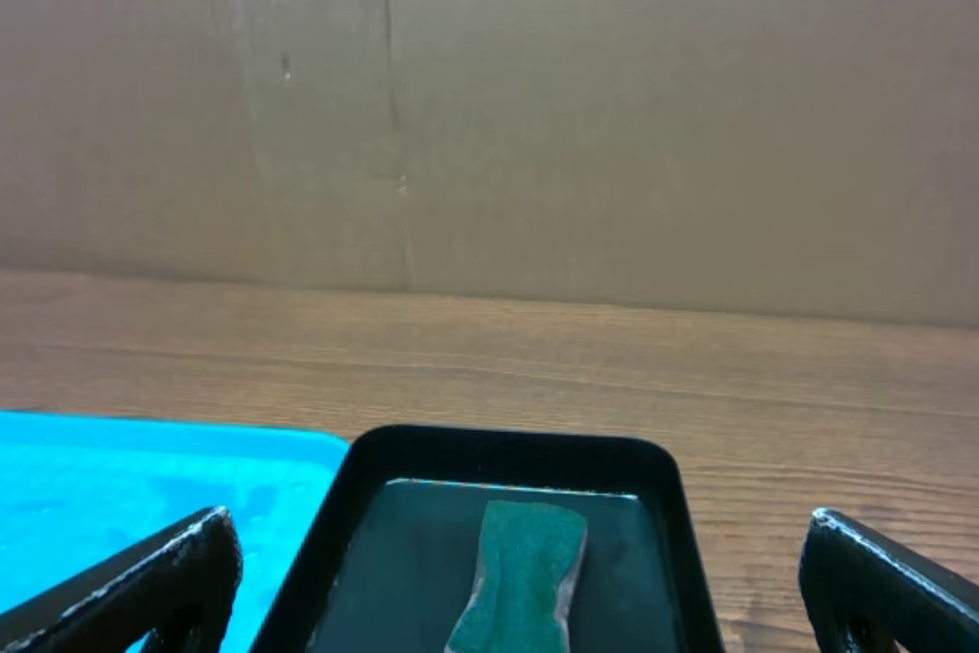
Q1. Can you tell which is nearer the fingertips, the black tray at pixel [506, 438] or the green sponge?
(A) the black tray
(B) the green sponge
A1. (B)

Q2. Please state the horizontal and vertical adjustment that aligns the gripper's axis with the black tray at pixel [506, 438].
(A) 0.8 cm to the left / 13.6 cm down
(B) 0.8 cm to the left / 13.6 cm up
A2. (A)

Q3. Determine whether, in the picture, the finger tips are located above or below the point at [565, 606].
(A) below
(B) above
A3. (B)

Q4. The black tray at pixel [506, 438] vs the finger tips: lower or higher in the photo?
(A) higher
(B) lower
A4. (A)

